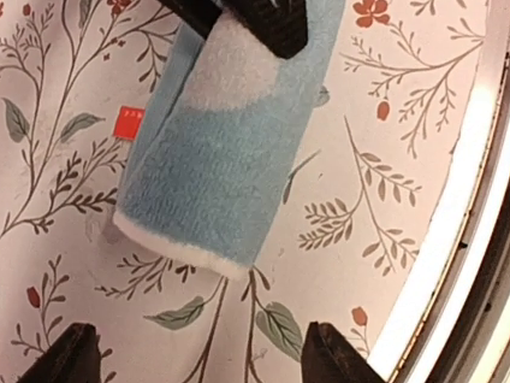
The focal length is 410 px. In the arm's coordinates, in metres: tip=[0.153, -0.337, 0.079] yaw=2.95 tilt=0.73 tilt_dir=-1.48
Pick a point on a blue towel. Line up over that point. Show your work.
Blue towel: at (212, 154)
Where the gripper would land: (244, 302)
Offset right in the image ≈ -0.001 m
Offset up in the image ≈ 0.053 m
Image right, in the arm's axes = (cos(yaw), sin(yaw)) = (cos(2.95), sin(2.95)) = (-0.982, 0.190)
Image up, in the arm's axes = (-sin(yaw), cos(yaw)) = (-0.190, -0.982)
Move = offset right · image right + offset up · image up = -0.001 · (-0.982, 0.190) + 0.053 · (-0.190, -0.982) = (-0.009, -0.052) m
Target = tip + move = (0.153, -0.337) + (-0.009, -0.052) = (0.144, -0.389) m
Distance to move = √((-0.009)² + (-0.052)²) = 0.053 m
Lined up already (within 0.02 m)? 0.053 ≥ 0.02, so no
